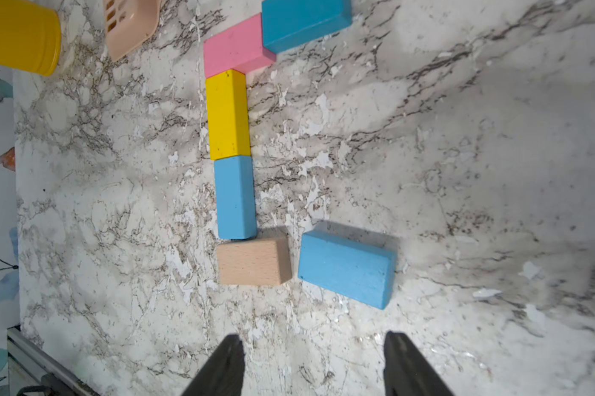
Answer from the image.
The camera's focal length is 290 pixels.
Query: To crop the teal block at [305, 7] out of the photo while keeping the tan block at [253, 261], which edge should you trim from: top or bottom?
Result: top
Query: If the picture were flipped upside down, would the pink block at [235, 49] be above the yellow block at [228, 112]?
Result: no
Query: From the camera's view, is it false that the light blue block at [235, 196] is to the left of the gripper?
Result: no
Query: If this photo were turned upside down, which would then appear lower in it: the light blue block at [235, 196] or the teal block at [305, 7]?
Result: the teal block
